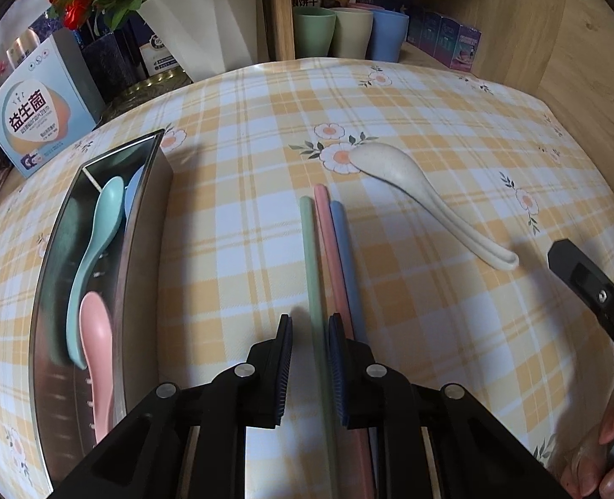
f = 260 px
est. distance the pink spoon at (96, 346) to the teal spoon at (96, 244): 3.0 in
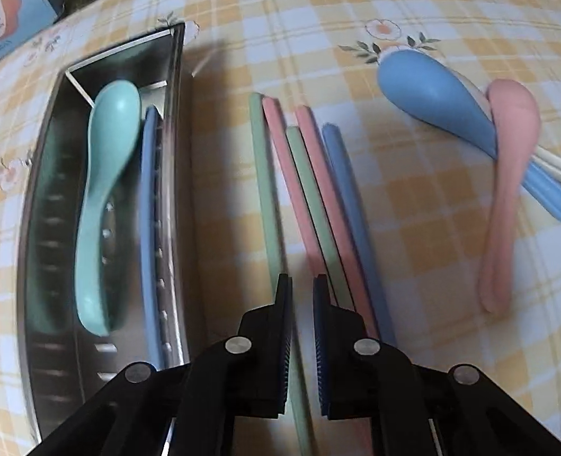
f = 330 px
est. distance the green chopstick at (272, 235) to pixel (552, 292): 6.1 in
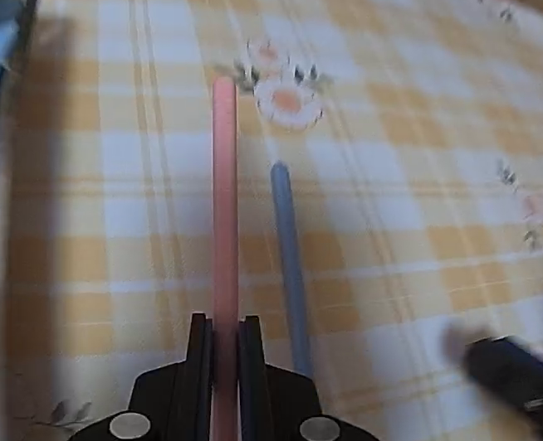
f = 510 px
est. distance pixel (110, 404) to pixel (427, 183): 8.0 in
